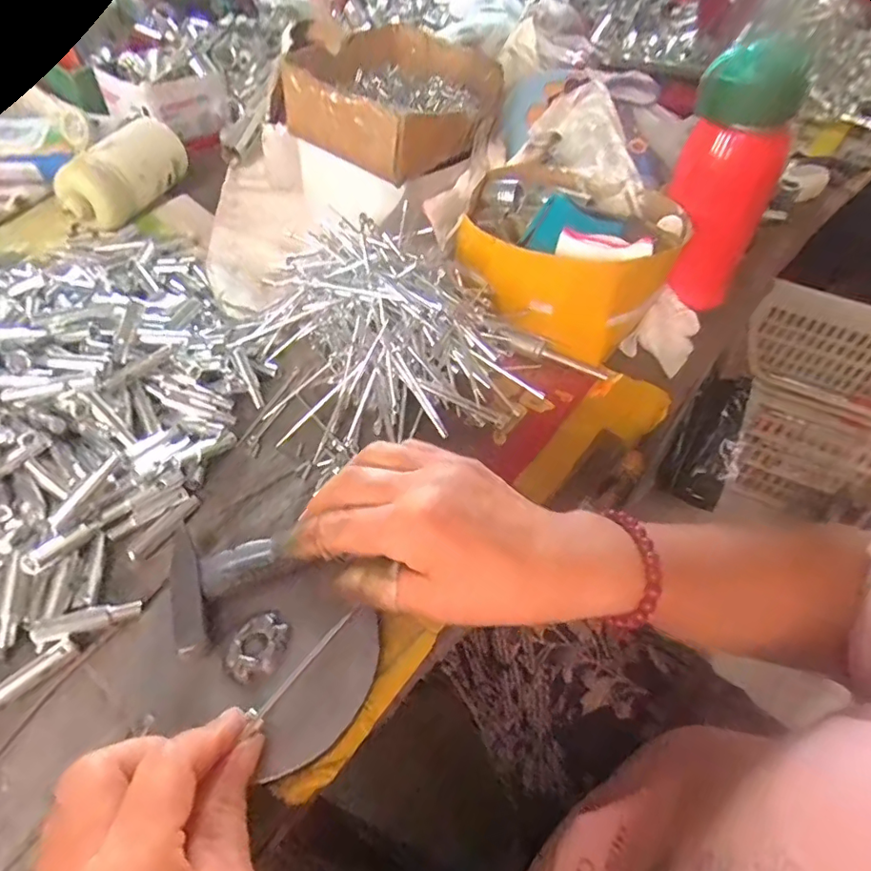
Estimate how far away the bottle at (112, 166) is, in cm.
57.0
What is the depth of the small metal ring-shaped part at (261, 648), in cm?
28.8
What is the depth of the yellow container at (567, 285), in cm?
47.6
